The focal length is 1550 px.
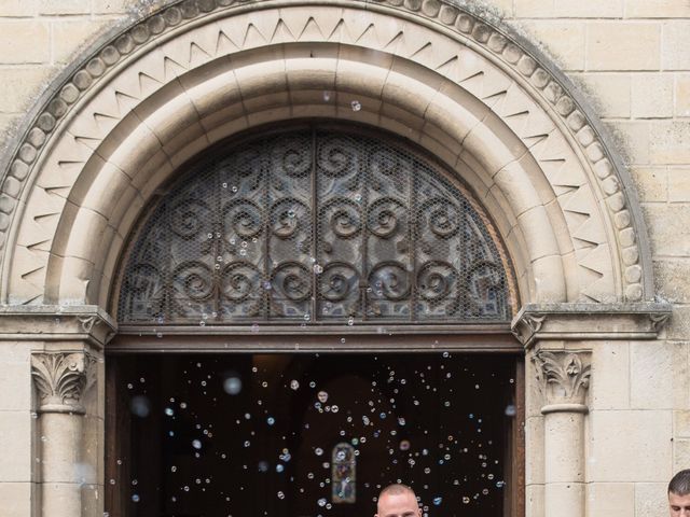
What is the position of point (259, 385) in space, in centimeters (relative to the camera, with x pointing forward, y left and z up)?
(1622, 90, -132)

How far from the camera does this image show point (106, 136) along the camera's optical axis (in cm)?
896

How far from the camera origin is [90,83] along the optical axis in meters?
8.94

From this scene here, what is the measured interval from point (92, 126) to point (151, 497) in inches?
258

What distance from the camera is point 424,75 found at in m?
9.06

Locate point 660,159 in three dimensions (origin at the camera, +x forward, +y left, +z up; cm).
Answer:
(887, -180, 56)

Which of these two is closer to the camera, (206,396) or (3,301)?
(3,301)

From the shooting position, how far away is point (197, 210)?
9.52 metres

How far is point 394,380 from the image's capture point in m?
16.4

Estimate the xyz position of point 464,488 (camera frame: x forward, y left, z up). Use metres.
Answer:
(15.22, -1.17, -2.26)

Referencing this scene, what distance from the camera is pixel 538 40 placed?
895cm

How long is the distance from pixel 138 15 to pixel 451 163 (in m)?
2.06

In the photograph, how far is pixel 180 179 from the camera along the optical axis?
31.2ft

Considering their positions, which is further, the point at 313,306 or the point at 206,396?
the point at 206,396

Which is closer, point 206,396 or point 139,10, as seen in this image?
point 139,10

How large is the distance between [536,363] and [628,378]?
1.80 feet

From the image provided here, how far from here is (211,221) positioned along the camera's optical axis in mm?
9492

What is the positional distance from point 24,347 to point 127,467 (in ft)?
4.57

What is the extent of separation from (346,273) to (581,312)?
153 cm

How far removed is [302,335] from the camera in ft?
30.9

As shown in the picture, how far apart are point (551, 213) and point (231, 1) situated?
2220mm
